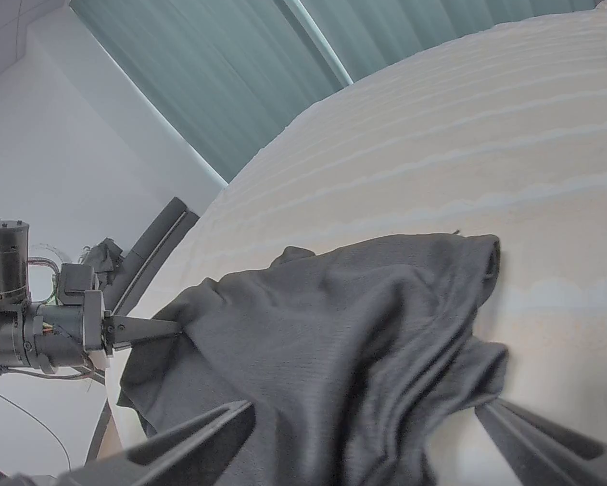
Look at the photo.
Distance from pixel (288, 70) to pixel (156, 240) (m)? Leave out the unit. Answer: 1.59
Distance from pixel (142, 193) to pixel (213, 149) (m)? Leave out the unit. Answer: 0.72
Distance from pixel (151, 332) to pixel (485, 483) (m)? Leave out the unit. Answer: 0.27
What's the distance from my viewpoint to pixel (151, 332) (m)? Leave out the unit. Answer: 0.22
